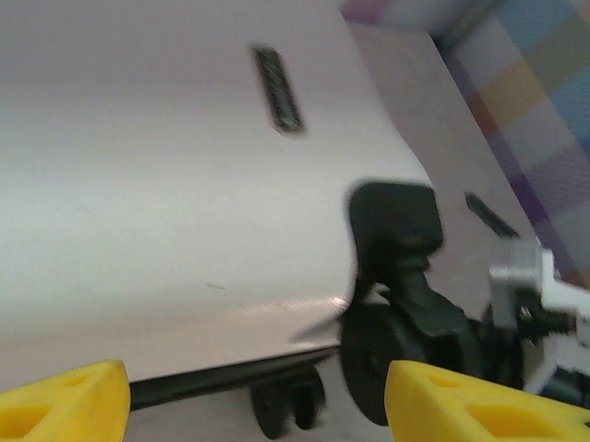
Moving sideways, through which edge could the small white hard-shell suitcase at pixel (155, 151) leave the frame after the shorter trip: left or right?
Answer:
left
Which way should the camera turn, right or left, for the small white hard-shell suitcase at pixel (155, 151) to still be visible after whatever is at the centre of the current view has left the frame?
Answer:
left
